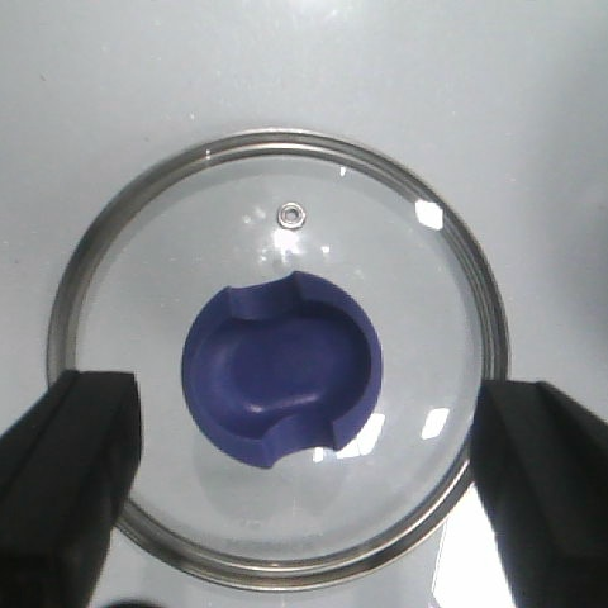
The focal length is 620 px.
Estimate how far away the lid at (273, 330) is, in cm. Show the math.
Actual size ≈ 17.8 cm
Edges: (187, 150), (383, 562)
Size in pixels = √((383 − 187)² + (562 − 150)²) = 456 px
Distance = focal length × actual size / size in pixels = 620 × 17.8 / 456 = 24.2 cm
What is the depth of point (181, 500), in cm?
24.4
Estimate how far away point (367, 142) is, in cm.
25.4
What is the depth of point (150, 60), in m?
0.250
